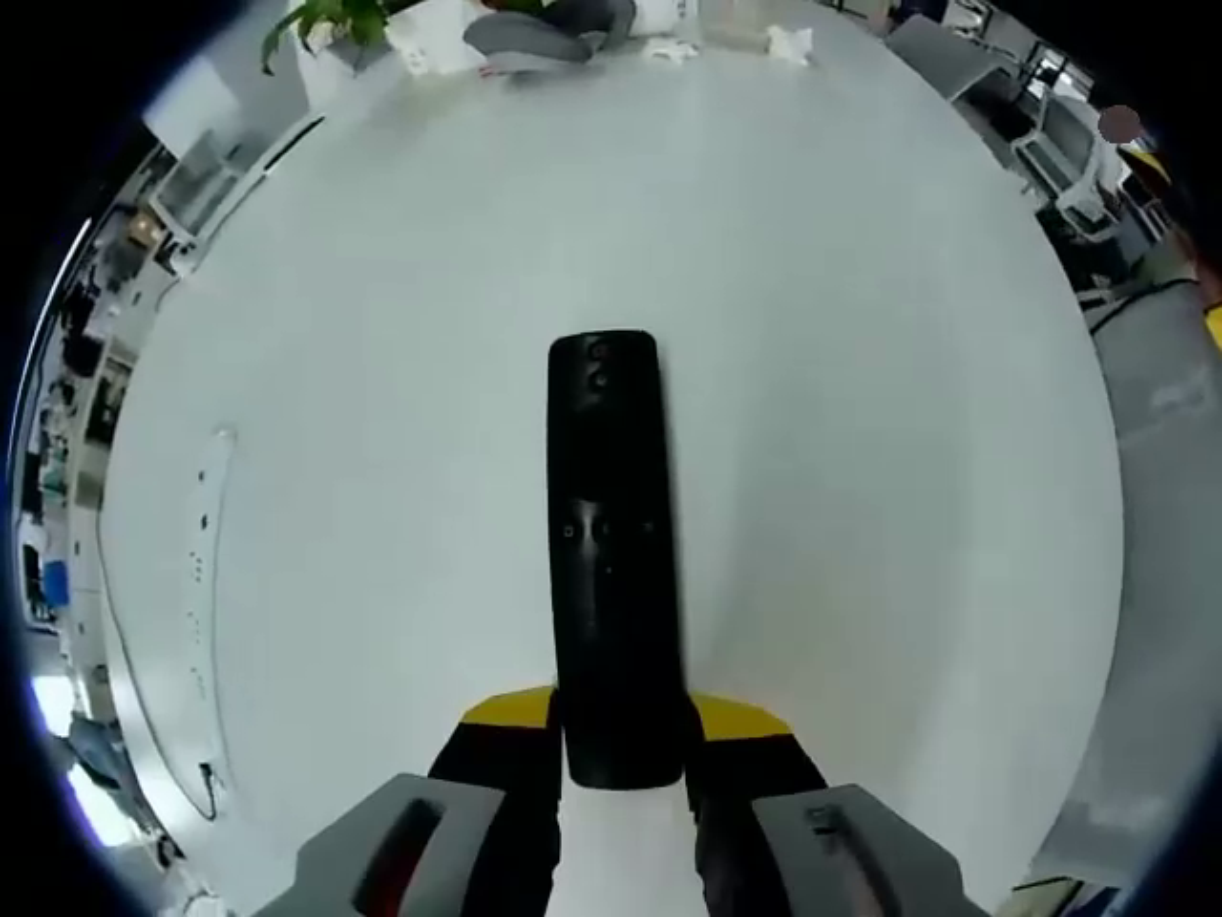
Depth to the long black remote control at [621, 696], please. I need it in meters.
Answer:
Roughly 0.103 m.
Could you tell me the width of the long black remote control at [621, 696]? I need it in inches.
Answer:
Roughly 1.4 in.
